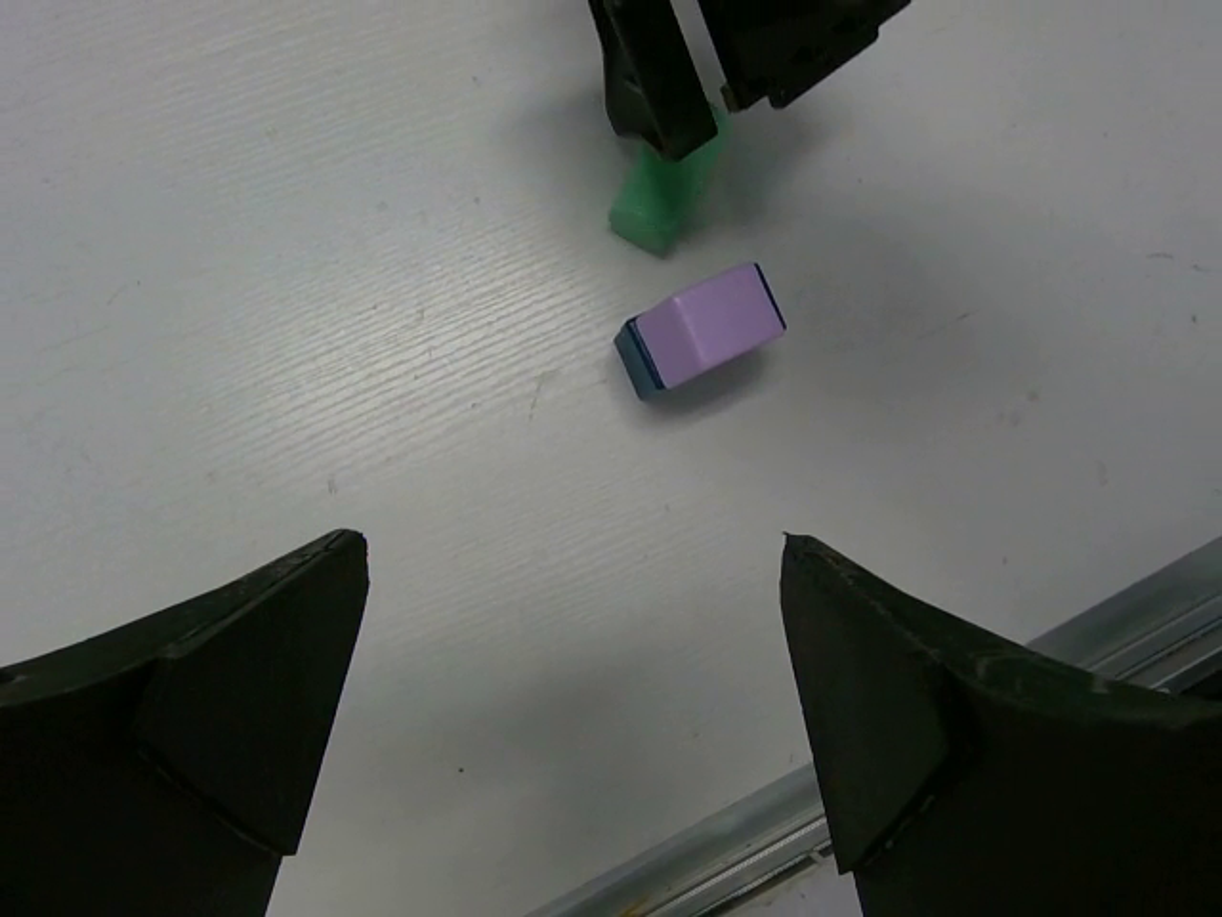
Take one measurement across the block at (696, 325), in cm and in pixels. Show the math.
Real size: about 2.9 cm
Edge pixels: (680, 291), (715, 365)
Size in the image = sqrt((715 - 680)^2 + (365 - 291)^2) = 82 px
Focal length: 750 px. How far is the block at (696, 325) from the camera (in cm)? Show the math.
Depth = focal length * real size / size in the image = 750 * 2.9 / 82 = 26.5 cm
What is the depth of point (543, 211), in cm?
33.1
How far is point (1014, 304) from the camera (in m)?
0.36
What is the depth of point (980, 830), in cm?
7.1
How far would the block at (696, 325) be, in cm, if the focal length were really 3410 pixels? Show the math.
Depth = focal length * real size / size in the image = 3410 * 2.9 / 82 = 120.6 cm
